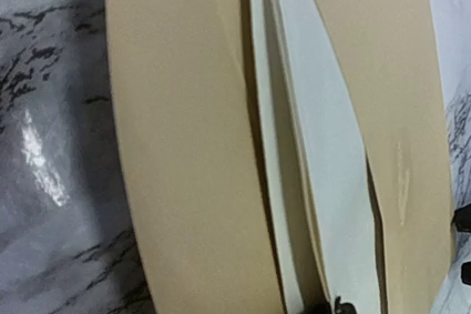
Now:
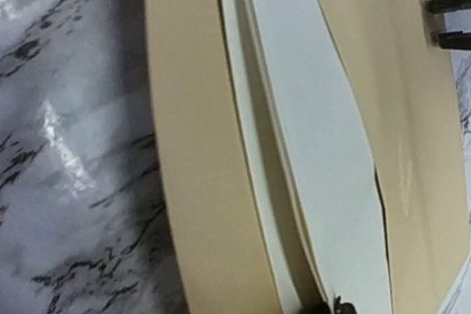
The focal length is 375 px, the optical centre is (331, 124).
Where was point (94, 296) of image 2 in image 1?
out of view
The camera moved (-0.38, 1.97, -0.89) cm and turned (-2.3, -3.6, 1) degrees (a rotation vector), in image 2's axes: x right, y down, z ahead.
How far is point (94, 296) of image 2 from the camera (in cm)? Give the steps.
Same point in image 1: out of view, so can't triangulate
Depth by eye ≈ 6.3 cm
